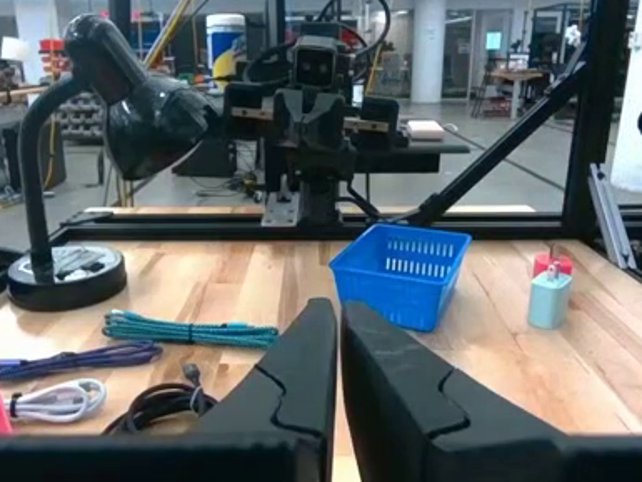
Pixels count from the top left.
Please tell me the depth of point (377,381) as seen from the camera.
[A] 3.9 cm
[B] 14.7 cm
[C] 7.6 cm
C
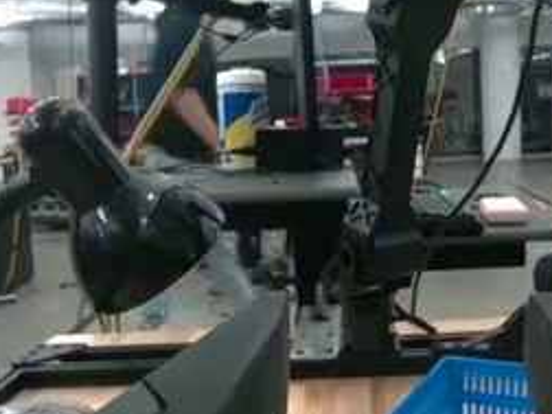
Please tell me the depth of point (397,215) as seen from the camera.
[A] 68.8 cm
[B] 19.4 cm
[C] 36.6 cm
A
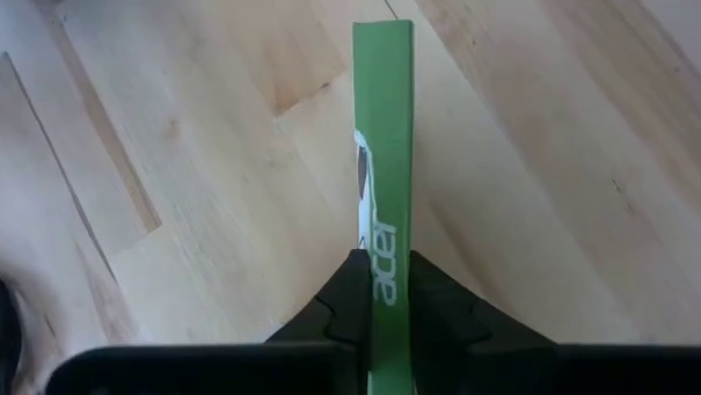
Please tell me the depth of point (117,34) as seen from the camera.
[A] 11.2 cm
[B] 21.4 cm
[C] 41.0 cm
B
